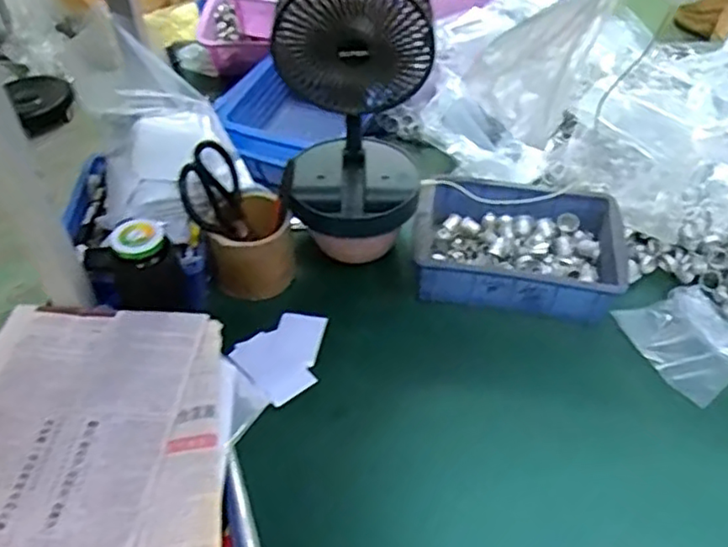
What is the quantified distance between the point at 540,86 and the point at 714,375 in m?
0.420

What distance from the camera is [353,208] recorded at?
0.785 metres

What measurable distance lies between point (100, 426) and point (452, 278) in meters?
0.403

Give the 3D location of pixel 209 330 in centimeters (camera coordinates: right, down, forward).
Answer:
(-15.3, 5.6, 63.5)

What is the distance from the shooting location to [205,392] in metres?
0.591

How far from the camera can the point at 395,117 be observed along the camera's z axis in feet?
3.413

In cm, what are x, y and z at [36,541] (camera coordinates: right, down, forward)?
(-25.0, 20.5, 49.0)

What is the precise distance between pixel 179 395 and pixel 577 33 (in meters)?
0.442

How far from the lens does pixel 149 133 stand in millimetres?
755

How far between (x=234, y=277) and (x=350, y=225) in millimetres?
153

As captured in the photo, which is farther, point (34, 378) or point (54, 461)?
point (34, 378)

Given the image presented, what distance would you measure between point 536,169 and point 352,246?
28.4 cm

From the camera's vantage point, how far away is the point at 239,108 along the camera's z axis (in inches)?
37.77

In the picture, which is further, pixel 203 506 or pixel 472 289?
pixel 472 289

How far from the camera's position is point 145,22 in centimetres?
147.8

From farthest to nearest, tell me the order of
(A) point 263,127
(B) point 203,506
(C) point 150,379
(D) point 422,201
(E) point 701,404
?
(A) point 263,127, (D) point 422,201, (E) point 701,404, (C) point 150,379, (B) point 203,506

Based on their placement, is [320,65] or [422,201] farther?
[422,201]

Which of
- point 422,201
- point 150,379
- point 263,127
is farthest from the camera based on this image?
point 263,127

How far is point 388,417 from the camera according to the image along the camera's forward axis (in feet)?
2.274

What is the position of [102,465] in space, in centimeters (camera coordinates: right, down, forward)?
(-21.8, 16.0, 53.4)

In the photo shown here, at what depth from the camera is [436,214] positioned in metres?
0.873

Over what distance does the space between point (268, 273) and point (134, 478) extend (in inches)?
12.68

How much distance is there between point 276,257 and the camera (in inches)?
30.79
